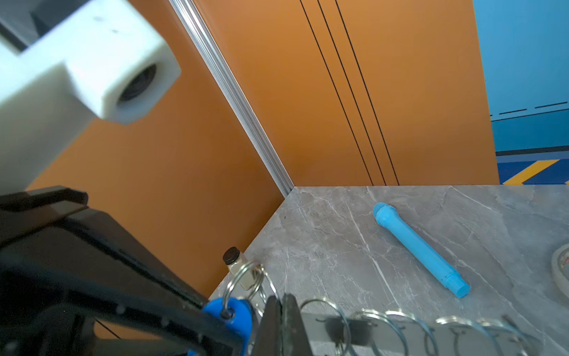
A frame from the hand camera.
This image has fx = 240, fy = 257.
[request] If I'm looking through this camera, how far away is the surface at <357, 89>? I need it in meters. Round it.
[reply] 0.56 meters
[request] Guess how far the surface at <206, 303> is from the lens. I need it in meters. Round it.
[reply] 0.10 meters
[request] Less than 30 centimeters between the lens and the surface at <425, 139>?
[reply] no
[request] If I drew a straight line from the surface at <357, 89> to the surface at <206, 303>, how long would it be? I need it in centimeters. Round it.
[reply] 56 centimeters
